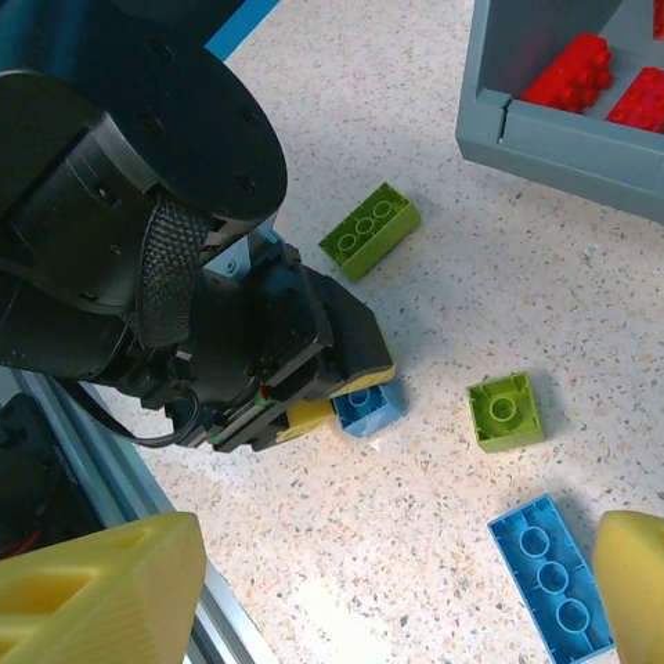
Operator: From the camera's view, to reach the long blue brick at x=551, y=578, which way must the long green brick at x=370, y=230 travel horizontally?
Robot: Right.
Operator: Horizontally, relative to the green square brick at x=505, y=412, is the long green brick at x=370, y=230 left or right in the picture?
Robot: Left.
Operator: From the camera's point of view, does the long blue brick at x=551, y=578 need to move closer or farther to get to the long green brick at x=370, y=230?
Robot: Farther.
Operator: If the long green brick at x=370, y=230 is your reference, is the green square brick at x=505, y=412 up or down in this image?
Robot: Down.
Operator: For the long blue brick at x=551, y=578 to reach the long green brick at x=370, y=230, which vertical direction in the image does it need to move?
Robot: Up.
